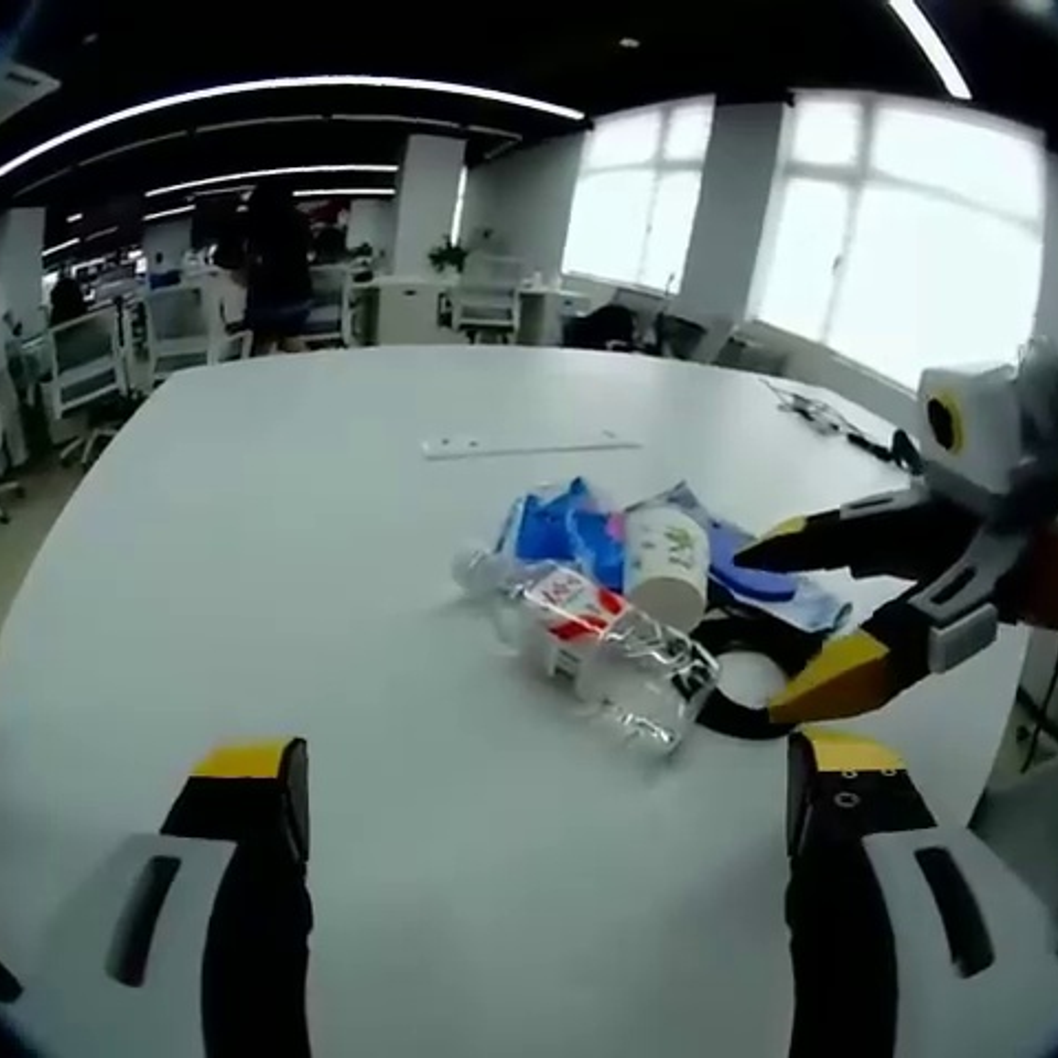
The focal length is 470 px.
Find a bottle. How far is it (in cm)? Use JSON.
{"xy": [611, 649], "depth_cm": 23.7}
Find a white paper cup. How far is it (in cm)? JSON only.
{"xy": [666, 545], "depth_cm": 30.0}
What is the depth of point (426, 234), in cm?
454.5
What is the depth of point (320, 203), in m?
4.338
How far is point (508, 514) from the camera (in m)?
0.421
